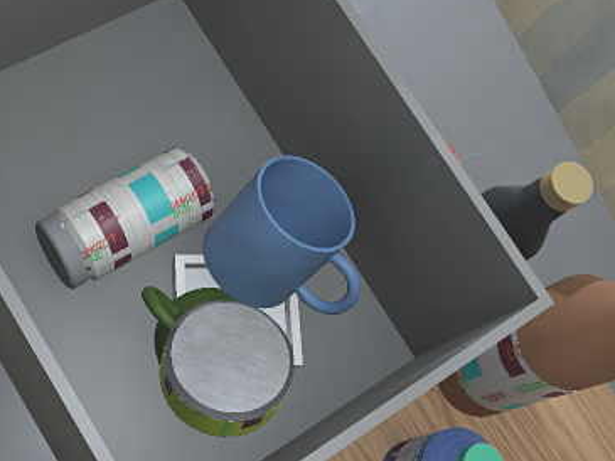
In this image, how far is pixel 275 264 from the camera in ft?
2.45

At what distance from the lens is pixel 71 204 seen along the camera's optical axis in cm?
78.4

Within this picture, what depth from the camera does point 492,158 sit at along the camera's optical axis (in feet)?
3.16

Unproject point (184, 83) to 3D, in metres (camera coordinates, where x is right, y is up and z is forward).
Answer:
(-0.107, 0.128, 0.897)

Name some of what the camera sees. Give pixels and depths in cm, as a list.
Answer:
- bottle (578,339): 69.5 cm
- mug (273,256): 74.0 cm
- can (226,367): 66.2 cm

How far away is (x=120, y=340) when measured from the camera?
2.681ft

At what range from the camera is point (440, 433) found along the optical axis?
0.78 m

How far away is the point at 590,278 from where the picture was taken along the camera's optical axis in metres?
0.72

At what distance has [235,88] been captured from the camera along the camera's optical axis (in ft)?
2.98

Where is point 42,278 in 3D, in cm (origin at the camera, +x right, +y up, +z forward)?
(-20.9, -3.8, 81.4)

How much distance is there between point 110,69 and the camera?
0.88 m

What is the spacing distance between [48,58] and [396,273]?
0.34 metres

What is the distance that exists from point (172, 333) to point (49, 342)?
177 millimetres
